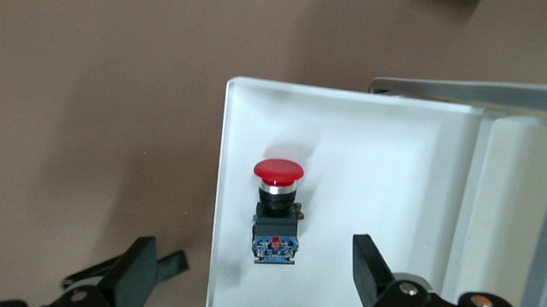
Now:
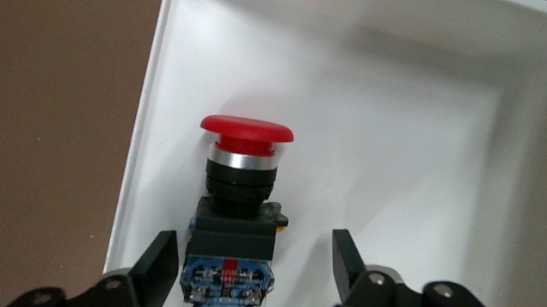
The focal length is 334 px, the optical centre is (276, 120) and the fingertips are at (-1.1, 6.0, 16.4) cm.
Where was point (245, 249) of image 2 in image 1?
[282, 232]
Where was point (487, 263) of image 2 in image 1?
[432, 228]
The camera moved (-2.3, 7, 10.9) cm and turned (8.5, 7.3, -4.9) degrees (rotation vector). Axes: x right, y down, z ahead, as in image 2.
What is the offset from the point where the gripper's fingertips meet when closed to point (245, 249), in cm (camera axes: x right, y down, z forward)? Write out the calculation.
Same point in image 1: (282, 232)
Lens distortion: small
With the camera's turn undone = (282, 232) rotated by (-8.5, -7.3, 4.9) degrees = (226, 290)
Disparity in y = 290 - 249 = 41 px
Pixels from centre = 290 - 120 = 170 px
Depth = (focal length * move down - pixels from centre * move ahead) / disparity = (334 * 7 - 170 * 10.9) / 41 = (2338 - 1853) / 41 = 485 / 41 = 11.8 cm
Right of the camera = (x - centre x) * depth / focal length = (245 - 276) * 11.8 / 334 = -1.1 cm
Down from the camera = (y - centre y) * depth / focal length = (249 - 120) * 11.8 / 334 = 4.6 cm
From the fingertips = (right, down, depth) - fingertips = (-1.1, 4.6, 11.8) - (-1.1, 6.0, 16.4) = (0.0, -1.4, -4.6) cm
Would the fingertips close on that exact spot? maybe
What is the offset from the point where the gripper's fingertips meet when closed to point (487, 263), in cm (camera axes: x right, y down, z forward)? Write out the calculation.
Same point in image 1: (432, 228)
Lens distortion: small
With the camera's turn undone = (432, 228) rotated by (-8.5, -7.3, 4.9) degrees = (379, 291)
Disparity in x = 379 - 487 = -108 px
Pixels from centre = 379 - 276 = 103 px
Depth = (focal length * move right - pixels from centre * move ahead) / disparity = (334 * (-2.3) - 103 * 10.9) / (-108) = (-768.2 - 1122.7) / (-108) = -1890.9 / (-108) = 17.5 cm
Right of the camera ~ 11.2 cm
Down from the camera ~ 7.6 cm
From the fingertips = (right, down, depth) - fingertips = (11.2, 7.6, 17.5) - (-1.1, 6.0, 16.4) = (12.3, 1.6, 1.1) cm
Would the fingertips close on that exact spot? no
